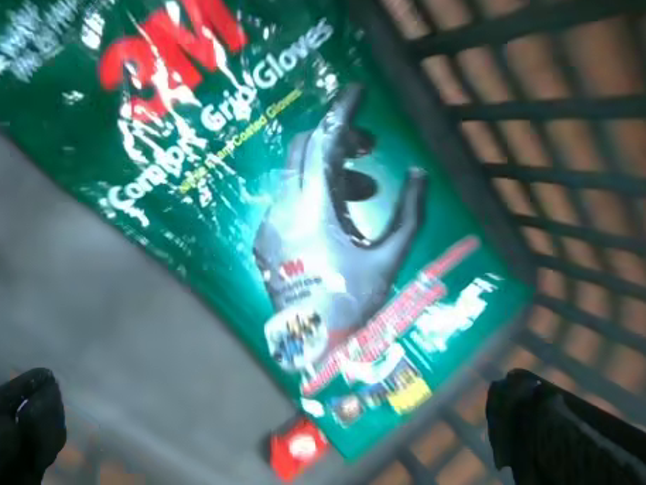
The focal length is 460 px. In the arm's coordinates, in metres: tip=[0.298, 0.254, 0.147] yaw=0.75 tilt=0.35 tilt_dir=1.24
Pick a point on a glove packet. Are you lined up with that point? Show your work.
Glove packet: pixel (252, 201)
Where the gripper would land: (195, 228)
Error right in the image ≈ 0.027 m
Error up in the image ≈ 0.011 m
Image right, in the arm's axes = (cos(yaw), sin(yaw)) = (cos(0.75), sin(0.75)) = (0.732, 0.682)
Image up, in the arm's axes = (-sin(yaw), cos(yaw)) = (-0.682, 0.732)
Move = error right · image right + error up · image up = 0.027 · (0.732, 0.682) + 0.011 · (-0.682, 0.732) = (0.012, 0.026) m
Target = tip + move = (0.298, 0.254) + (0.012, 0.026) = (0.310, 0.280) m
Length of the move = √(0.012² + 0.026²) = 0.029 m
Lined up (within 0.02 m)? 0.029 ≥ 0.02, so no
